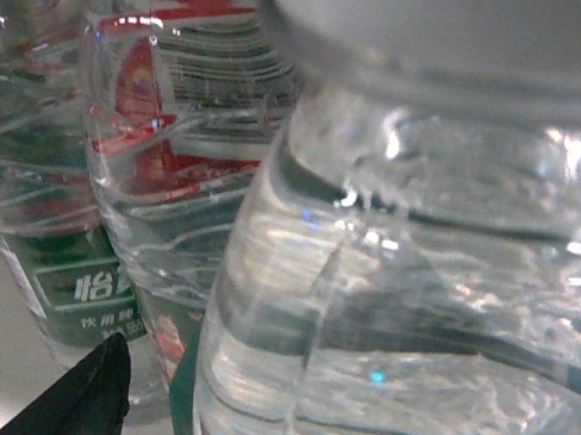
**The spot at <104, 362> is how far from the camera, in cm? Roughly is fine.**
Around 9 cm.

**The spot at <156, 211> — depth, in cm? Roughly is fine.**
14 cm.

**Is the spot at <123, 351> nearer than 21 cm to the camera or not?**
Yes.

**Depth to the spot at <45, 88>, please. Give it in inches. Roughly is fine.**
Its depth is about 6 in.

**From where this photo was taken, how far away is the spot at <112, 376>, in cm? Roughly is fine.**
Its depth is about 9 cm.

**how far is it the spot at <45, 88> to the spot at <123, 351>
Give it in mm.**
Looks like 86 mm.

